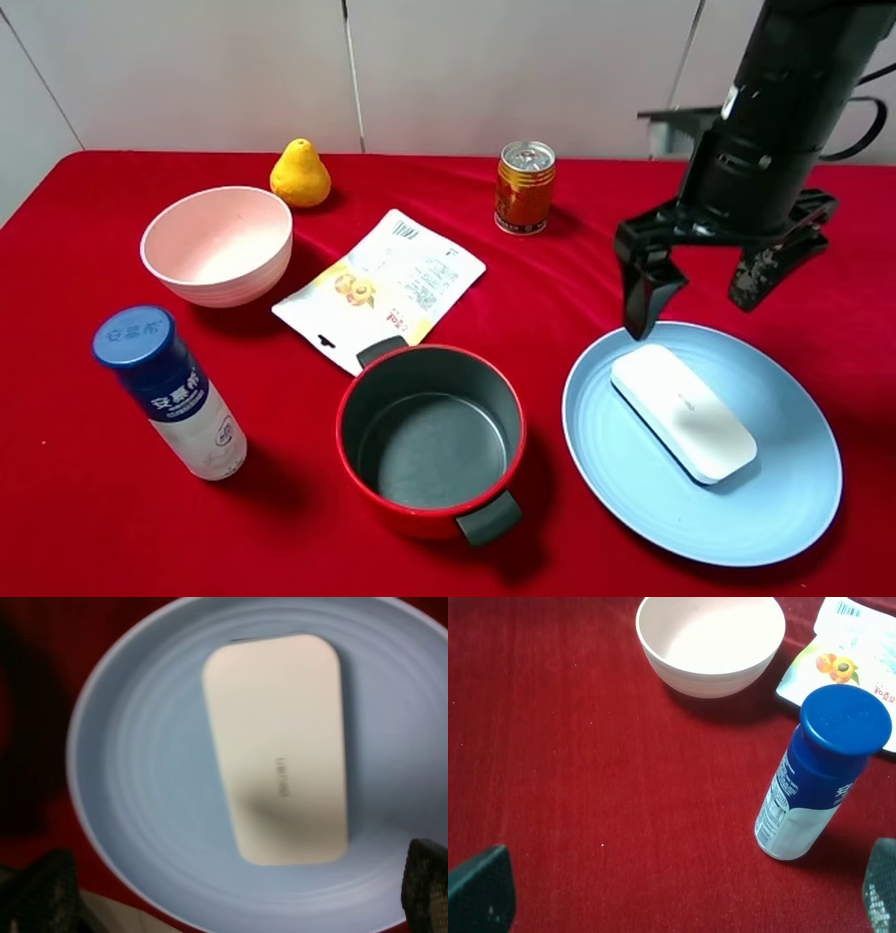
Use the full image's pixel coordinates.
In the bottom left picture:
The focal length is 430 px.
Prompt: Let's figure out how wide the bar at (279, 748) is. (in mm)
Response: 61 mm

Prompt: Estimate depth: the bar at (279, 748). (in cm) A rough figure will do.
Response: 21 cm

